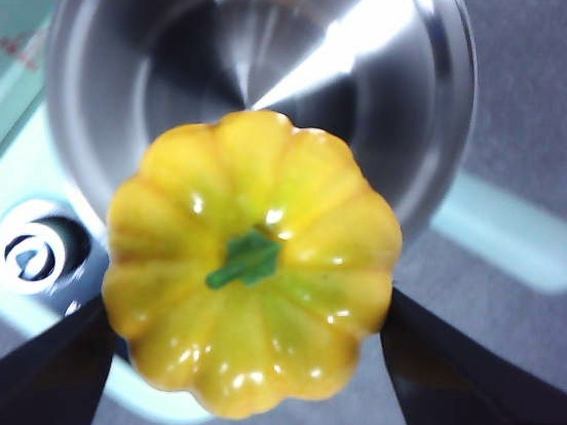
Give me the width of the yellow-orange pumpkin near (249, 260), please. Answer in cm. 7.0 centimetres
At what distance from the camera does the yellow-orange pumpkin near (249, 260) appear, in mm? 106 millimetres
